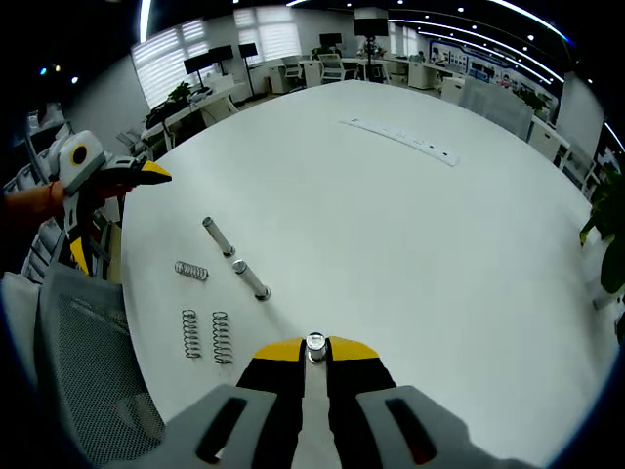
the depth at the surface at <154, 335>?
7.0 inches
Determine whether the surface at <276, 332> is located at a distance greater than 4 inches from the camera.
yes
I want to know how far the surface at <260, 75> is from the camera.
136.6 inches
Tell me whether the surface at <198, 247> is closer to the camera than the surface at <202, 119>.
yes
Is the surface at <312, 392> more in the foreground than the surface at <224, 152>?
yes
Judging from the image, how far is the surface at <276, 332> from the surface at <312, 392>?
2.6 inches
